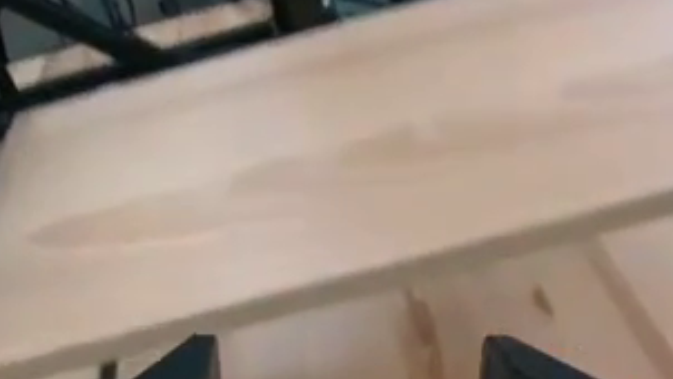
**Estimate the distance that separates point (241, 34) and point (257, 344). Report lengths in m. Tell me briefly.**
The distance of point (241, 34) from point (257, 344) is about 0.397 m.

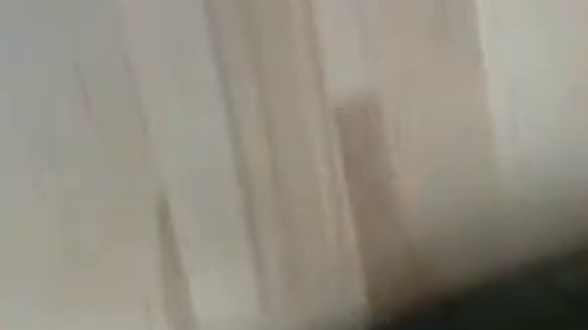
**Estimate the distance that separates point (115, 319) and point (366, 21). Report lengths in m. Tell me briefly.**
The distance of point (115, 319) from point (366, 21) is about 0.094 m.

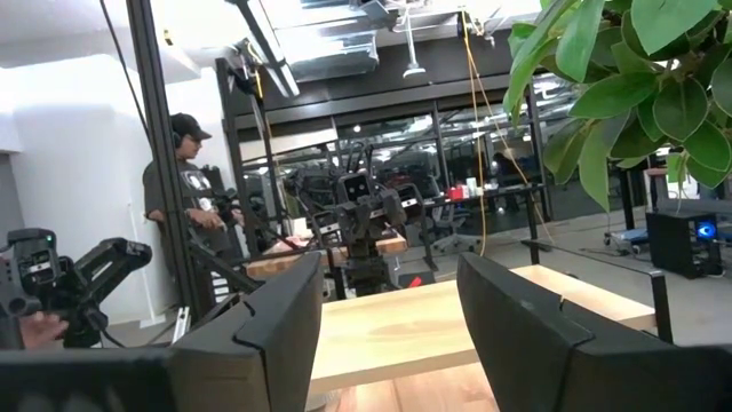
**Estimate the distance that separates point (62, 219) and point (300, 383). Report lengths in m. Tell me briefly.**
The distance of point (62, 219) from point (300, 383) is about 4.239 m.

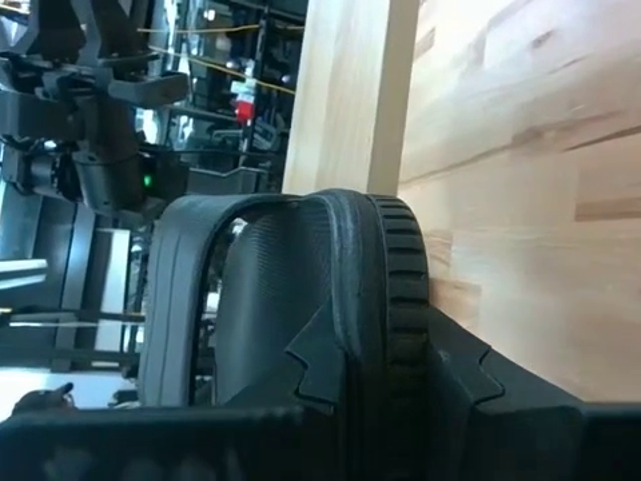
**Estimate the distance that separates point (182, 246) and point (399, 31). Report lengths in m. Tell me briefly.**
The distance of point (182, 246) from point (399, 31) is about 0.109 m.

